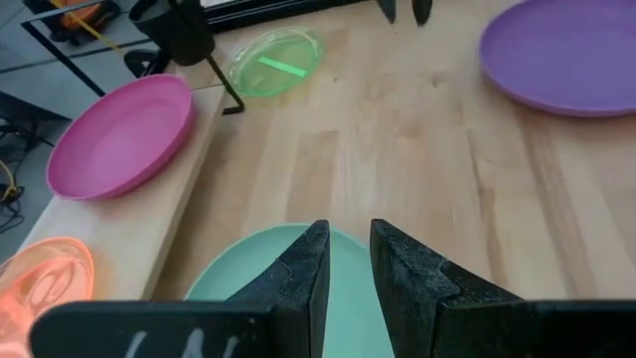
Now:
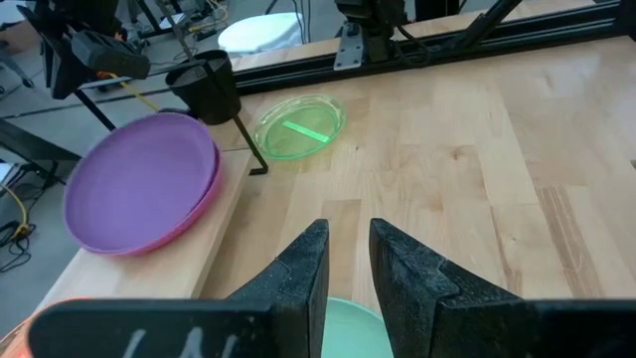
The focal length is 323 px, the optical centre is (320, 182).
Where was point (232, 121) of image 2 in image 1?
[205, 61]
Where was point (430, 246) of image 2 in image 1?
[406, 172]
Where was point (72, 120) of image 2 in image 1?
[47, 78]
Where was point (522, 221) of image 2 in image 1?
[498, 143]
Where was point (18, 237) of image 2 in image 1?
[8, 199]
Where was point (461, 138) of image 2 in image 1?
[442, 65]
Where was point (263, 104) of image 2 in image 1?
[238, 41]
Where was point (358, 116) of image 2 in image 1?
[336, 48]
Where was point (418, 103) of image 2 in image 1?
[399, 31]
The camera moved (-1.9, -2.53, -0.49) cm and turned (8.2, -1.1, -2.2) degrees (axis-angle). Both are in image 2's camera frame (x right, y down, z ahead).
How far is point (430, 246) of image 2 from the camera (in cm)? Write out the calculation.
Same point in image 1: (406, 172)
Lens distortion: small
Corrected for the turn = (406, 172) rotated by (-8.2, 1.1, 2.2) degrees = (413, 222)
Shift in y = 222 - 246 = -24 px
Pixels from centre = 222 - 182 = 40 px
Depth = (focal length × move down - pixels from centre × move ahead) / shift = (323 × (-2.53) - 40 × (-0.49)) / (-24) = (-817.19 - (-19.6)) / (-24) = -797.59 / (-24) = 33.2 cm
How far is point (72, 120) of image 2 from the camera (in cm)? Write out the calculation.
Same point in image 1: (47, 78)
Lens distortion: small
Corrected for the turn = (47, 78) rotated by (-8.2, 1.1, 2.2) degrees = (70, 119)
Shift in x = 70 - 72 = -2 px, too small to triangulate
Depth ≈ 304.3 cm
